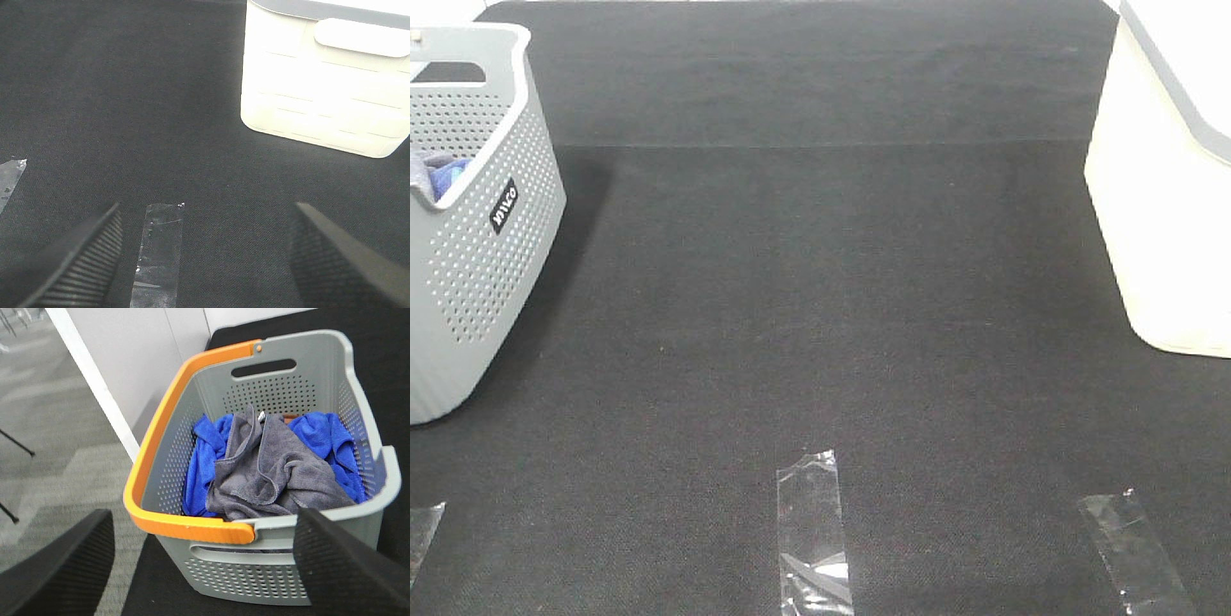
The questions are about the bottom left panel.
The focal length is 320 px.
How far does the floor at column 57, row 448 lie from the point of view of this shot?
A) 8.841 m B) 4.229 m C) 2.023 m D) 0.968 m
C
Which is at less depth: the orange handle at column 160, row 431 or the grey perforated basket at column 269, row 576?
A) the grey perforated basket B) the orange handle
A
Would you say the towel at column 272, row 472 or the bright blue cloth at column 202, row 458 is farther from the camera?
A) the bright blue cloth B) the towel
A
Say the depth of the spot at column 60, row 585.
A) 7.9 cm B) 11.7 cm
A
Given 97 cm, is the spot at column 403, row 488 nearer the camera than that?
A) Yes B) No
A
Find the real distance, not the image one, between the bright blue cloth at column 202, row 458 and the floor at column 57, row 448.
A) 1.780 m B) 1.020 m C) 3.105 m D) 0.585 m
A
